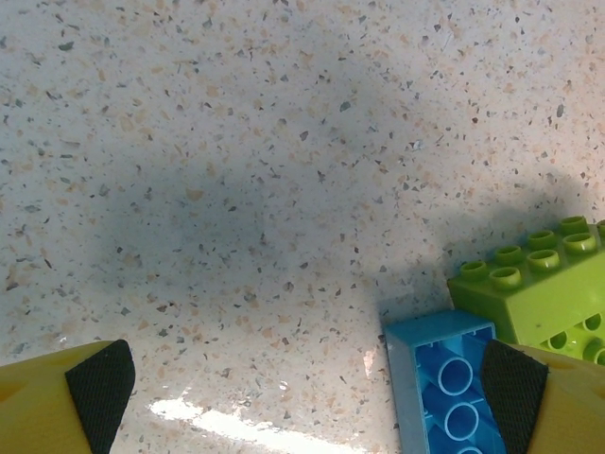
<question>How far back from the lens is the spot at pixel (507, 357)? Measure in centimeters.</question>
<answer>8.3</answer>
<question>At what distance from the camera does the spot at pixel (130, 269) appear? Measure in centimeters.</question>
<answer>11.9</answer>
<question>How far are the spot at pixel (186, 292) and the spot at pixel (130, 269) from each other? Measure in centimeters.</question>
<answer>1.9</answer>
